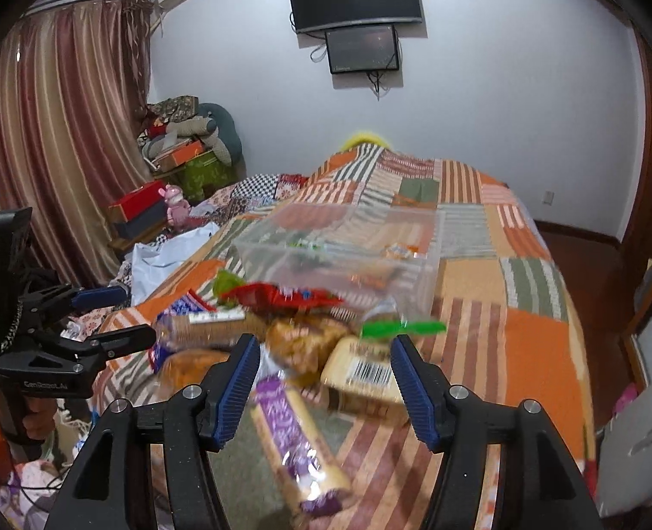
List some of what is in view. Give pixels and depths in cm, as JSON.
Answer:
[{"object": "purple-wrapped biscuit pack", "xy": [297, 442], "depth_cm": 14.9}]

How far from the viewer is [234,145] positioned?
1.600 m

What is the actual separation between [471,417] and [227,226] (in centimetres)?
56.3

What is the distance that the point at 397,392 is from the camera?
0.167 m

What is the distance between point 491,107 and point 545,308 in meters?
1.448

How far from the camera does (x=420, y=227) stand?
0.367 m

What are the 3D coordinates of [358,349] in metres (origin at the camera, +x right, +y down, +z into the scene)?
(0.026, 0.068, 0.205)

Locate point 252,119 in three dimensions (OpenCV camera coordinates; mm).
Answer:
(-496, -997, 1579)

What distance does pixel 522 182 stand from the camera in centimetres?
127.8

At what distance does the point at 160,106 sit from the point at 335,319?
85.67 inches

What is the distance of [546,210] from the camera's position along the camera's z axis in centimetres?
130.1

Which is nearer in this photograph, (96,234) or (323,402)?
(323,402)

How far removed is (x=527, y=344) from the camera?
21.4cm

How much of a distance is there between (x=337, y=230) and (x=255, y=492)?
1.245 ft

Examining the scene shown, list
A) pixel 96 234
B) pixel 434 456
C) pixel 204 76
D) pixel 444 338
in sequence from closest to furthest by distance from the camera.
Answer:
pixel 434 456 < pixel 444 338 < pixel 96 234 < pixel 204 76

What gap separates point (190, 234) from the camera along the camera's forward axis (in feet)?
2.771

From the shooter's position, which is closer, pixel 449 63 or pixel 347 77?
pixel 449 63

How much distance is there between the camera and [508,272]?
0.297 metres
